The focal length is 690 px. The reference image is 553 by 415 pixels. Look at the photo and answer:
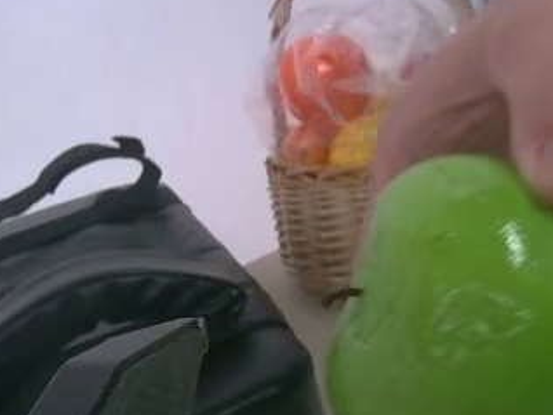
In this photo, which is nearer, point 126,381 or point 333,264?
point 126,381

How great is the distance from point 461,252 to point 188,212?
1.385ft

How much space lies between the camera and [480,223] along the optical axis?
0.395ft

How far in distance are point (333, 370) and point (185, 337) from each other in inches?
2.12

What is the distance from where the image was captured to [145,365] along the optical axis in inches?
3.25

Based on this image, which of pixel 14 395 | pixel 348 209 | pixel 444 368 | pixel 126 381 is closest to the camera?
pixel 126 381

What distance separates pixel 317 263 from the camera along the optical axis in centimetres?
55.1

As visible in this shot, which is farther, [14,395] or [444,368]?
[14,395]

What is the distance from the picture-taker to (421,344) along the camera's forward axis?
0.385 feet

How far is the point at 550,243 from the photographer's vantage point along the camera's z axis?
117 millimetres

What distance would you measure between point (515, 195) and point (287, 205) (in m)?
0.435

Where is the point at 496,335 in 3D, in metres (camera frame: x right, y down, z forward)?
(0.037, 0.022, 0.112)

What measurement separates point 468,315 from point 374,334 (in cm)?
2.1

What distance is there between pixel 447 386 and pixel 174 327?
0.049 metres

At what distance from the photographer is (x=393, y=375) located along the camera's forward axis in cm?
12.3

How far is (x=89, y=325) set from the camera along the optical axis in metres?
0.336

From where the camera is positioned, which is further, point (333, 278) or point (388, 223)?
point (333, 278)

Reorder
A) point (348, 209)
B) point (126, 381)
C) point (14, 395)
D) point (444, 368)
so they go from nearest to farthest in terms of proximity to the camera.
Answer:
point (126, 381) → point (444, 368) → point (14, 395) → point (348, 209)

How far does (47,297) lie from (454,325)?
26.0 cm

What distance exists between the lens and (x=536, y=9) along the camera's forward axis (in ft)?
0.534

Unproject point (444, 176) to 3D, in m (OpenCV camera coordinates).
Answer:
(0.033, -0.006, 0.133)

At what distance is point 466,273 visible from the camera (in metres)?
0.116

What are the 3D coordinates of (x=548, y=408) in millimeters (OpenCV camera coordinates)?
(47, 35, 112)
